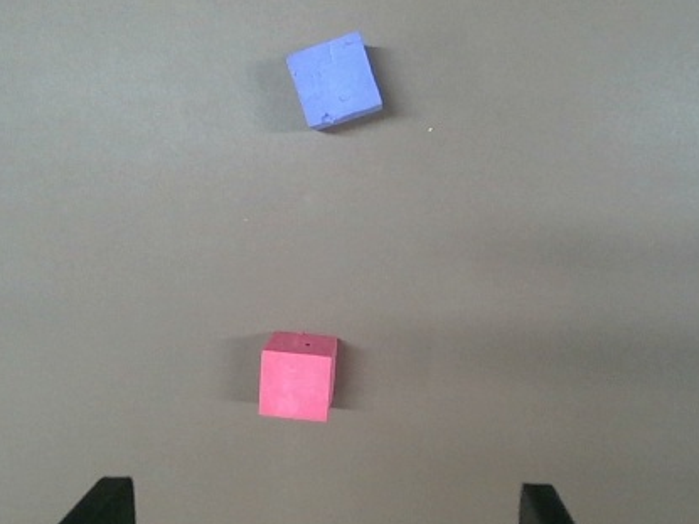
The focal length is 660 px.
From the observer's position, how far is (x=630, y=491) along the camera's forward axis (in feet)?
2.020

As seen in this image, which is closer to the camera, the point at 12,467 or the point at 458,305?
the point at 458,305

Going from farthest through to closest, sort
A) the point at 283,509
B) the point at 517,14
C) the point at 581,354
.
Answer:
the point at 283,509
the point at 581,354
the point at 517,14

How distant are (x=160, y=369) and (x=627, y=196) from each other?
0.457m

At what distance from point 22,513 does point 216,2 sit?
0.526 m

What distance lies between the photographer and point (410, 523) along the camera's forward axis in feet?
2.076

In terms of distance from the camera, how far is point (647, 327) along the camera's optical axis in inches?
23.22

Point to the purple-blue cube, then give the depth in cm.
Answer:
(334, 83), 51.4 cm

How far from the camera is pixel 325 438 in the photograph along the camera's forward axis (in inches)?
24.53

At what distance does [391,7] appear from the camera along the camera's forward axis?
55.7cm

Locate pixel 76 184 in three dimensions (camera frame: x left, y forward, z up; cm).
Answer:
(24.6, 59.6, 7.0)

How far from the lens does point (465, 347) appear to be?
60.2cm

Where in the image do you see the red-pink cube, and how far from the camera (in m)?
(298,376), 0.552 m

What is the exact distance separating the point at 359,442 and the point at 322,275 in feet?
0.543

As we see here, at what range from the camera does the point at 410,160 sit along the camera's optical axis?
57.7cm

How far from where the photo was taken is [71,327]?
61.8 cm

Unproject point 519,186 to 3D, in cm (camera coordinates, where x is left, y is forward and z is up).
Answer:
(-15.1, 57.6, 6.7)

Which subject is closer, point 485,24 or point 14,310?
point 485,24

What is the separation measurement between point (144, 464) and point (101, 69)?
370 millimetres
